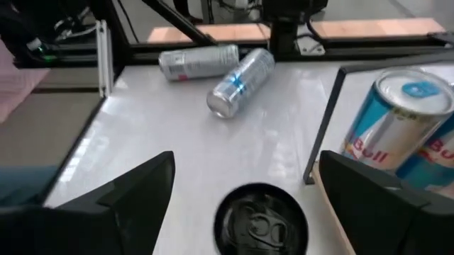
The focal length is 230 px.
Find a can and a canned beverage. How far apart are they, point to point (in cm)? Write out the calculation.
Can: at (407, 107), depth ≈ 15.7 cm
Canned beverage: at (207, 61), depth ≈ 45.1 cm
Difference across the image ≈ 19.7 cm
Depth difference = 45.1 − 15.7 = 29.4 cm
Distance = √(difference across the image² + depth difference²) = √(19.7² + 29.4²) = 35.4 cm
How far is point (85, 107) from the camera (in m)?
1.621
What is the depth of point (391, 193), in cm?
6.7
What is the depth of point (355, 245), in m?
0.084
